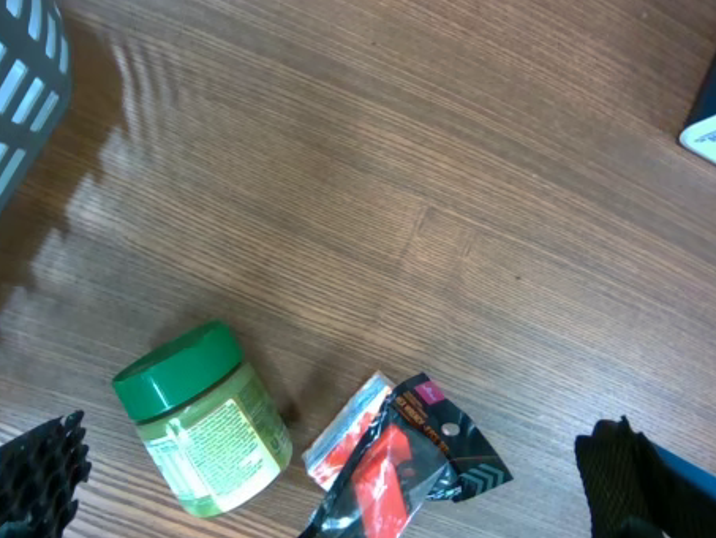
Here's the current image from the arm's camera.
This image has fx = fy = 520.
Q1. How far back from the lens is the surface at (430, 459)?
A1. About 29.2 cm from the camera.

Q2. Which would the camera see as farther away: the surface at (124, 149) or the surface at (484, 86)?
A2. Farther: the surface at (484, 86)

Q3. For this image, determine the depth of the surface at (626, 280).
A3. About 36.0 cm.

Q4. How far would I have to move to get from the surface at (124, 149) to the surface at (484, 86) in a straight line?
A4. I'd say 22.4 cm.

